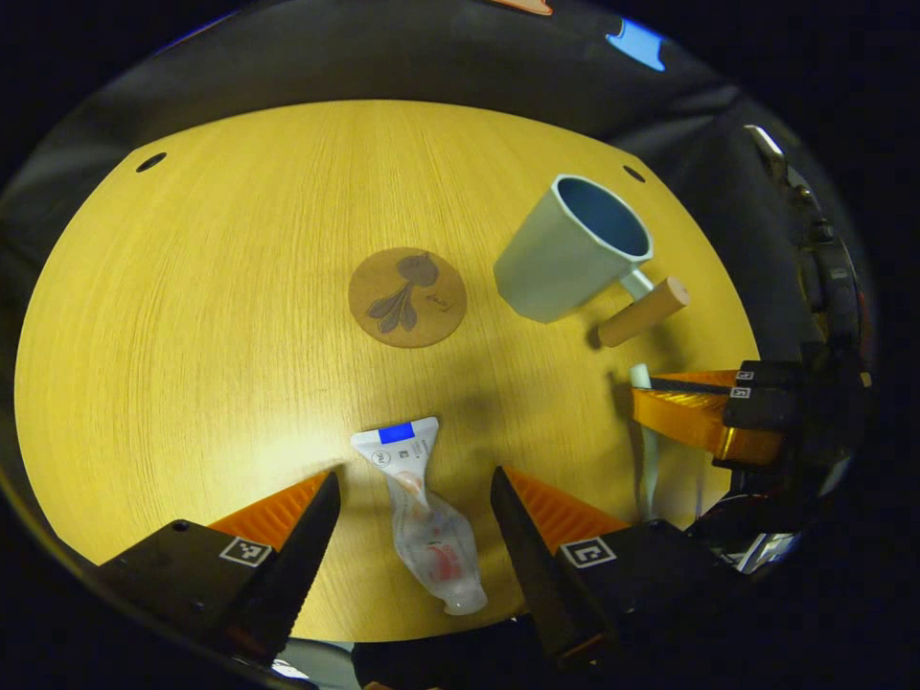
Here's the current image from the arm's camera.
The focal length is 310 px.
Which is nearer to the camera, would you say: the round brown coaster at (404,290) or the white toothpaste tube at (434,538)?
The white toothpaste tube

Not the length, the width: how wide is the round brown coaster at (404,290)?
8.5cm

